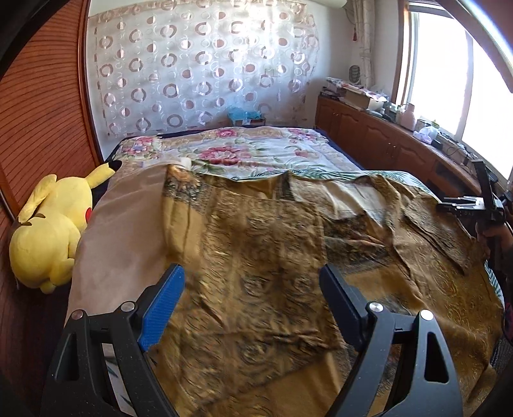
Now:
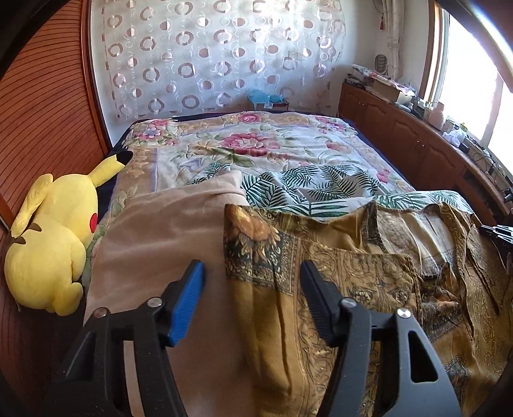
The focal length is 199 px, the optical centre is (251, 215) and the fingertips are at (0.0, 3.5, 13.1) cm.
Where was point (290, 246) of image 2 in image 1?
[207, 190]
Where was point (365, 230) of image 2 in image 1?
[279, 190]
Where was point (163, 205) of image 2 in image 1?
[135, 174]
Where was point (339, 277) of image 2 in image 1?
[240, 209]
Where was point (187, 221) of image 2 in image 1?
[149, 181]
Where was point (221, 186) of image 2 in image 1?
[171, 161]
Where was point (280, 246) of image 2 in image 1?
[199, 188]
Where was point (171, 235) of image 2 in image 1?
[139, 188]
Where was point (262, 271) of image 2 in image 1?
[181, 194]
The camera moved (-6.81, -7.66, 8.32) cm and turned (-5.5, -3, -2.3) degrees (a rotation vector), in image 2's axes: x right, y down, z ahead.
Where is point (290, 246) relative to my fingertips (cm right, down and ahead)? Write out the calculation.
Same point in image 1: (207, 190)
Lens distortion: small
With the camera's turn undone = (207, 190) rotated by (5.5, 3, 2.3) degrees = (219, 169)
Disparity in y = 169 − 246 = -77 px
Pixels from centre = 169 − 215 = -46 px
Depth = (focal length × move down − pixels from centre × move ahead) ÷ disparity = (199 × (-7.66) − (-46) × 8.32) ÷ (-77) = (-1524.34 − (-382.72)) ÷ (-77) = -1141.62 ÷ (-77) = 14.8 cm
Right of the camera = (x − centre x) × depth ÷ focal length = (290 − 251) × 14.8 ÷ 199 = 2.9 cm
Down from the camera = (y − centre y) × depth ÷ focal length = (246 − 215) × 14.8 ÷ 199 = 2.3 cm
Offset = (right, down, depth) − fingertips = (2.9, 2.3, 14.8) − (0.0, 3.5, 13.1) = (2.9, -1.2, 1.7) cm
Is that point where the fingertips would close? no
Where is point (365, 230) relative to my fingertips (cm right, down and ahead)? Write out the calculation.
Same point in image 1: (279, 190)
Lens distortion: too large to triangulate
Depth ≈ 18.8 cm
Right of the camera ≈ 12.3 cm
Down from the camera ≈ 1.6 cm
Offset = (right, down, depth) − fingertips = (12.3, 1.6, 18.8) − (0.0, 3.5, 13.1) = (12.3, -1.9, 5.7) cm
Is that point where the fingertips would close? no
